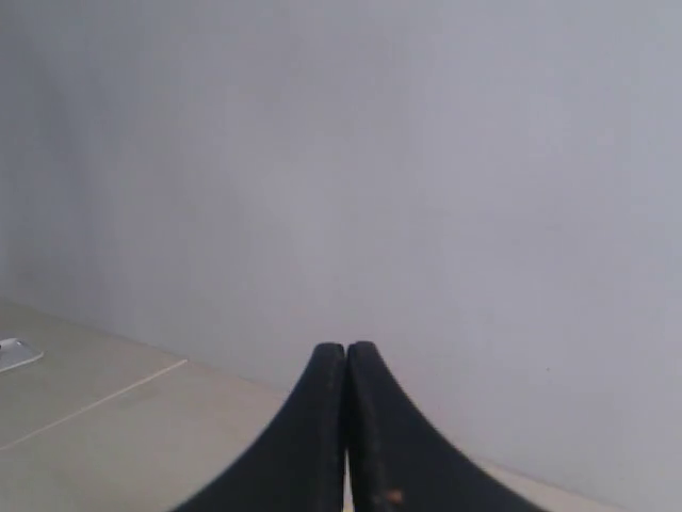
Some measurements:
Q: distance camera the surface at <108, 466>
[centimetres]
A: about 82 cm
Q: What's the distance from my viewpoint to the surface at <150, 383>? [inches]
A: about 42 in
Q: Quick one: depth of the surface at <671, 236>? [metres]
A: about 0.57 m
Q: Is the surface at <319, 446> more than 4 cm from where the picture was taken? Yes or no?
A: yes
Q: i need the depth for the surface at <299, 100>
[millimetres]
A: about 789 mm
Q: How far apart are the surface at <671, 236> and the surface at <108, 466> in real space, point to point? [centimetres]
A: about 84 cm
